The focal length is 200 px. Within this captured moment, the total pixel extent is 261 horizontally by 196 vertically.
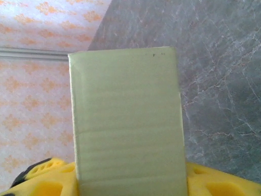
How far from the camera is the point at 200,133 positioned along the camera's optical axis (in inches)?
9.10

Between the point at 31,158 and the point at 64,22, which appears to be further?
the point at 31,158

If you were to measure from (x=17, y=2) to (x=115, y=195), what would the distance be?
591mm

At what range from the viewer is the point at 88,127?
7.1cm

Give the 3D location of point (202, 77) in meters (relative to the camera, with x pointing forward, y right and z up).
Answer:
(0.227, 0.083, 0.024)

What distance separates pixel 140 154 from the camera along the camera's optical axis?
7.1cm

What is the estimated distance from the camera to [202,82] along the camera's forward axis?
22.7cm

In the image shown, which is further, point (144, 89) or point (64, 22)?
point (64, 22)

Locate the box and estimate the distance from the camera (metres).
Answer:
(126,128), 0.071 metres

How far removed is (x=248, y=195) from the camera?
0.199 ft

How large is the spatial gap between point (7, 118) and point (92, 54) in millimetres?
784

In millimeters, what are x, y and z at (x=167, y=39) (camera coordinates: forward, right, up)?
(291, 54, 86)

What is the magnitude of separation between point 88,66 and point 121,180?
0.042 meters

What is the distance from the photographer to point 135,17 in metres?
0.389

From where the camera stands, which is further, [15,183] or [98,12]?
[98,12]

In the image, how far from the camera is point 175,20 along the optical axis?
0.886 ft

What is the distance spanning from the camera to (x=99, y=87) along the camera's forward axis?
7.2cm

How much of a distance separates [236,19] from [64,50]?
736 millimetres
